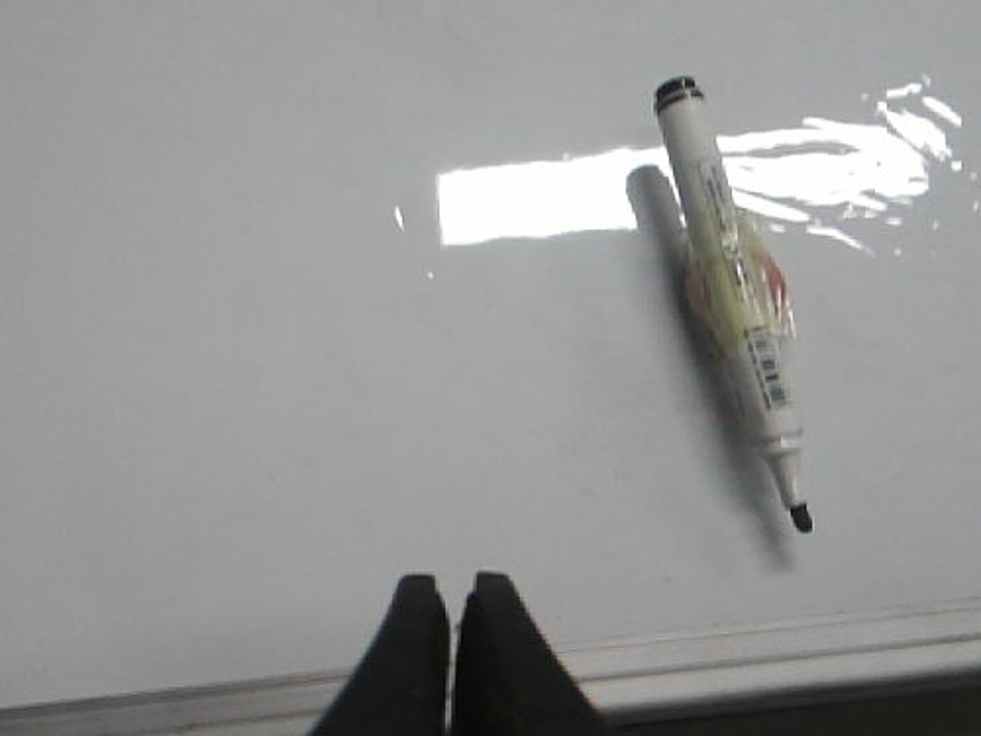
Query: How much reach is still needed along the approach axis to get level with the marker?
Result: about 180 millimeters
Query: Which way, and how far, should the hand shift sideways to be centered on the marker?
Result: right by 87 millimeters
